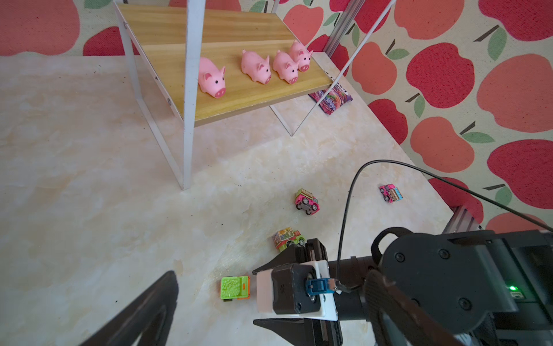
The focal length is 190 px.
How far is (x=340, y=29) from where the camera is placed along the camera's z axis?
0.754m

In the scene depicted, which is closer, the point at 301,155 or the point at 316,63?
the point at 316,63

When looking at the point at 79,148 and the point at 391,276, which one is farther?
the point at 79,148

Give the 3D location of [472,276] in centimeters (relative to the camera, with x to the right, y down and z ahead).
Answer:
(13.0, 6.6, 12.6)

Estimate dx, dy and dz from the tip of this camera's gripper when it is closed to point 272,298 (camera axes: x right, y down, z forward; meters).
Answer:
(0.001, 0.044, 0.058)

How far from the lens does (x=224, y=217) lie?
34.4 cm

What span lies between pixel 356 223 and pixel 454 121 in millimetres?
471

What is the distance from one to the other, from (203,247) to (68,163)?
238mm

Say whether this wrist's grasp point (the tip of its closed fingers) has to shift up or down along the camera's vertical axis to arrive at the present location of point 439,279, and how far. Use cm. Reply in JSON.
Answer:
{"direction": "down", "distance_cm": 1.9}

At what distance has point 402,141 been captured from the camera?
2.370ft

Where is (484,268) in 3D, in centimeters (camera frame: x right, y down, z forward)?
(13.8, 6.0, 12.5)

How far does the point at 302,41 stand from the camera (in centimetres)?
71.8

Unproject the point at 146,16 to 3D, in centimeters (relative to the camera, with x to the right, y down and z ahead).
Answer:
(-17.3, -19.5, 26.5)

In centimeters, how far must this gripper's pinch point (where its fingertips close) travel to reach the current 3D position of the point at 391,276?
10.2

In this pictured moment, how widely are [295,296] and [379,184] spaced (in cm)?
48.0

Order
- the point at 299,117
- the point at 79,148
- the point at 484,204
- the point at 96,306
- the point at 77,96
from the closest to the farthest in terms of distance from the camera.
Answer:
the point at 96,306, the point at 79,148, the point at 77,96, the point at 299,117, the point at 484,204

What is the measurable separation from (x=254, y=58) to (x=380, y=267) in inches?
10.64

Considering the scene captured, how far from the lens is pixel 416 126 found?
0.675 meters

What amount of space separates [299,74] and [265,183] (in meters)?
0.204

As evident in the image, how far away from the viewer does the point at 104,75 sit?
383mm

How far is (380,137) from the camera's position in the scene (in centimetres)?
65.2

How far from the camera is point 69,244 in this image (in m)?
0.254

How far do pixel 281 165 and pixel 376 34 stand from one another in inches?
24.03

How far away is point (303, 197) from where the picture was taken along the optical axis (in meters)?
0.394

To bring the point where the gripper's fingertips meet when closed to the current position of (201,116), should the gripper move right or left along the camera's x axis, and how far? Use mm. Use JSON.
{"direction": "left", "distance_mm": 82}

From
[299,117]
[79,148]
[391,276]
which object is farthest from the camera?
[299,117]
